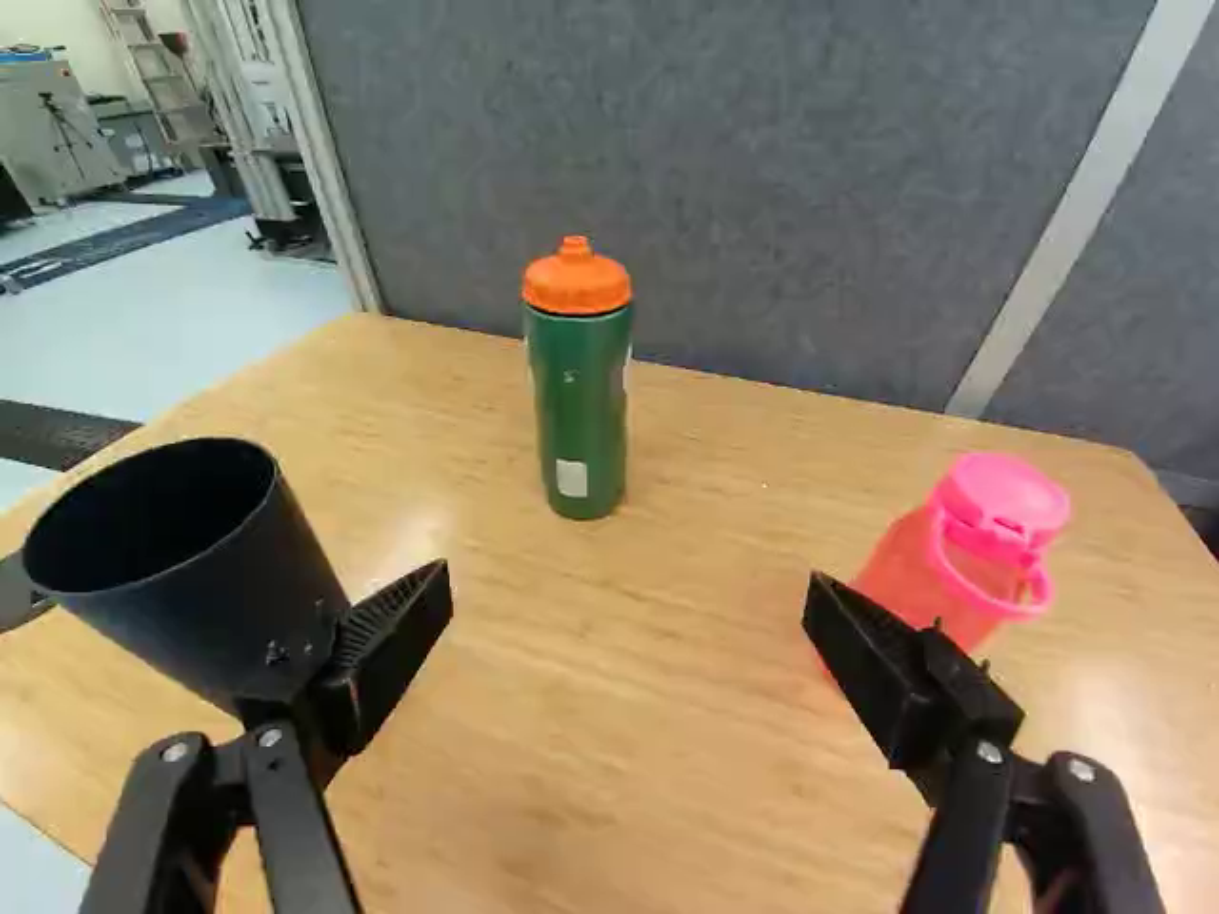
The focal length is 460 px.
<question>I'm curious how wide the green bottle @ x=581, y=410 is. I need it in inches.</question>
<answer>2.6 inches.</answer>
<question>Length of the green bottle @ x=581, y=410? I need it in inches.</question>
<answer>8.6 inches.</answer>
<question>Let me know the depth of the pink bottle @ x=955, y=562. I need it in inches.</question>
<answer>8.0 inches.</answer>
